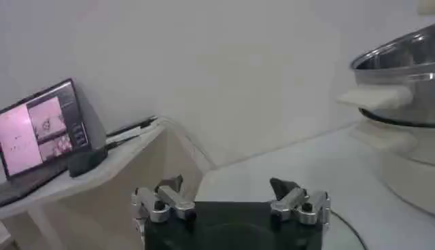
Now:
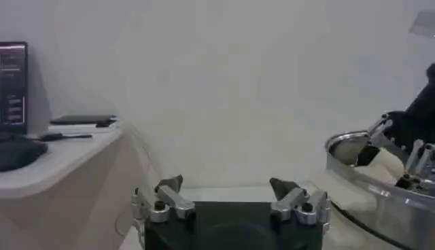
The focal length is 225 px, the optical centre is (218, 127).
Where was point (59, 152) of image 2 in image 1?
[116, 153]
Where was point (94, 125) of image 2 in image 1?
[139, 127]
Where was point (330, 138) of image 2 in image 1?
[355, 59]
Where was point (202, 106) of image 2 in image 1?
[225, 80]
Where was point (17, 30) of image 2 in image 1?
[62, 71]
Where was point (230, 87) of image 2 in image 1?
[246, 53]
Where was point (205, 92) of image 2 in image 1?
[224, 66]
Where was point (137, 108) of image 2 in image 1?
[170, 102]
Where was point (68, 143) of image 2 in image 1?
[122, 145]
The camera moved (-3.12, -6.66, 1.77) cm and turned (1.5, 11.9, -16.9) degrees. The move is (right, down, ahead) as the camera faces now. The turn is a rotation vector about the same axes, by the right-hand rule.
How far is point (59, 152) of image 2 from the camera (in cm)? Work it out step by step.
Same point in image 1: (116, 153)
Lens distortion: small
Without the rotation = (116, 153) rotated by (-1.5, -11.9, 16.9) degrees = (48, 120)
Disparity in y = 120 - 152 = -32 px
Pixels from centre = 120 - 127 = -7 px
Depth = (focal length * move down - pixels from centre * move ahead) / disparity = (225 * (-6.66) - (-7) * 1.77) / (-32) = (-1498.5 - (-12.39)) / (-32) = -1486.11 / (-32) = 46.4 cm
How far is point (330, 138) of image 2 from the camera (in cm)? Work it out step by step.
Same point in image 1: (355, 59)
Lens distortion: small
Without the rotation = (355, 59) rotated by (-1.5, -11.9, 16.9) degrees = (308, 104)
Disparity in y = 104 - 138 = -34 px
Pixels from centre = 104 - 127 = -23 px
Depth = (focal length * move down - pixels from centre * move ahead) / disparity = (225 * (-6.66) - (-23) * 1.77) / (-34) = (-1498.5 - (-40.71)) / (-34) = -1457.79 / (-34) = 42.9 cm
